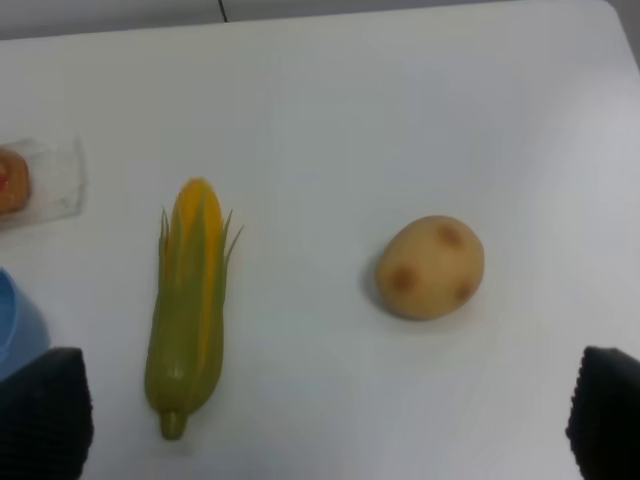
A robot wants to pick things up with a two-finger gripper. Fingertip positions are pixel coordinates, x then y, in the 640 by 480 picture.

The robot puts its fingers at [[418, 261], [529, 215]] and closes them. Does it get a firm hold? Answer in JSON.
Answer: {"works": false, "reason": "finger_hits_object"}

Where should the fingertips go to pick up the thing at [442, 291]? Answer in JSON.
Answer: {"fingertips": [[364, 264], [497, 279]]}

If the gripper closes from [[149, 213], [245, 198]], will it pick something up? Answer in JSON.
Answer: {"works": false, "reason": "off_balance"}

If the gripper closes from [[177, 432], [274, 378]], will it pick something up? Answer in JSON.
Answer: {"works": false, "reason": "finger_hits_object"}

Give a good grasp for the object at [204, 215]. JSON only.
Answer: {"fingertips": [[151, 306], [241, 292]]}

